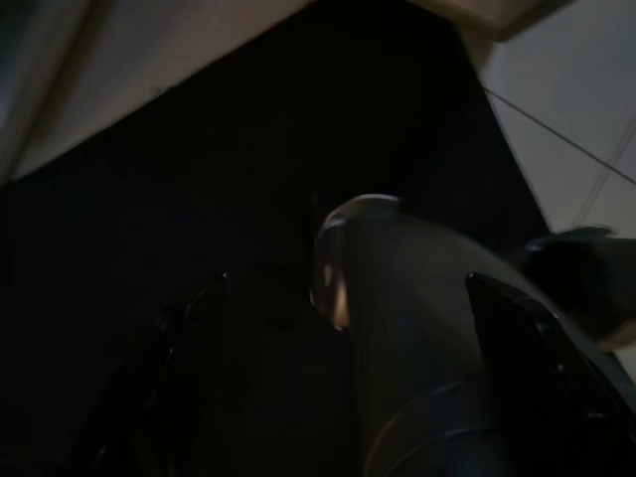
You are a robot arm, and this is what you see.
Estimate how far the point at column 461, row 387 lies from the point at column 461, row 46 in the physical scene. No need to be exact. About 24 inches
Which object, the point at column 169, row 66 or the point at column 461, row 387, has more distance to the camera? The point at column 169, row 66
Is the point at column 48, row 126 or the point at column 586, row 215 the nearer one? The point at column 48, row 126
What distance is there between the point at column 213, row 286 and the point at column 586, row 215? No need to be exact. About 29 inches
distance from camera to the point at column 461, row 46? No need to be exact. About 23 inches
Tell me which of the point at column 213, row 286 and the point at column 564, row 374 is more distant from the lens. The point at column 213, row 286
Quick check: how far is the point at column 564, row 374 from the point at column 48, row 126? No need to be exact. About 25 inches
